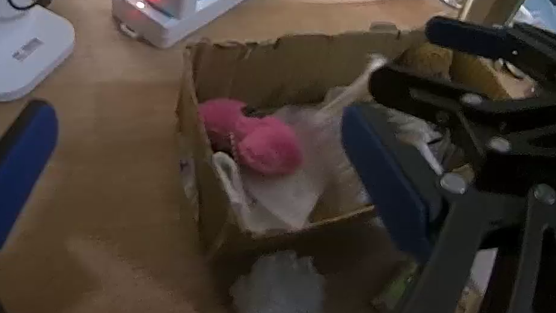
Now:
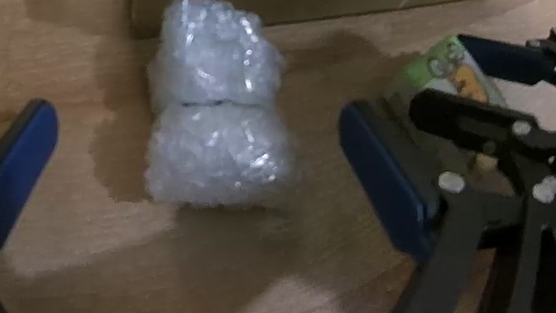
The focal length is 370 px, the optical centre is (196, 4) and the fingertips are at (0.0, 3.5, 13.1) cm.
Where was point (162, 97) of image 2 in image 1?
out of view
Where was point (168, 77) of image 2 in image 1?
[258, 308]
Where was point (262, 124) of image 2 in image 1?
out of view
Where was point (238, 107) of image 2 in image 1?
out of view
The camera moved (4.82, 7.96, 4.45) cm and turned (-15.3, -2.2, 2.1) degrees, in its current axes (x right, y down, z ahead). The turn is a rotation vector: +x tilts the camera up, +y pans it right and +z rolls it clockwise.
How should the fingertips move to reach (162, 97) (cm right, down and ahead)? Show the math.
Match in image 1: out of view, so can't triangulate
Depth ≈ 11.5 cm
Right of the camera = (x - centre x) · depth / focal length = (162 - 196) · 11.5 / 370 = -1.1 cm
Down from the camera = (y - centre y) · depth / focal length = (97 - 4) · 11.5 / 370 = 2.9 cm
Offset = (right, down, depth) - fingertips = (-1.1, 2.9, 11.5) - (0.0, 3.5, 13.1) = (-1.1, -0.6, -1.6) cm
Would closing now pinch that exact spot? yes
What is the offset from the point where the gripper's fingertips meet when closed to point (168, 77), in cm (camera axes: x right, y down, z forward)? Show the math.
Match in image 1: (258, 308)
Lens distortion: too large to triangulate
Depth ≈ 11.5 cm
Right of the camera = (x - centre x) · depth / focal length = (168 - 196) · 11.5 / 370 = -0.9 cm
Down from the camera = (y - centre y) · depth / focal length = (77 - 4) · 11.5 / 370 = 2.3 cm
Offset = (right, down, depth) - fingertips = (-0.9, 2.3, 11.5) - (0.0, 3.5, 13.1) = (-0.9, -1.2, -1.6) cm
Would closing now pinch that exact spot? maybe
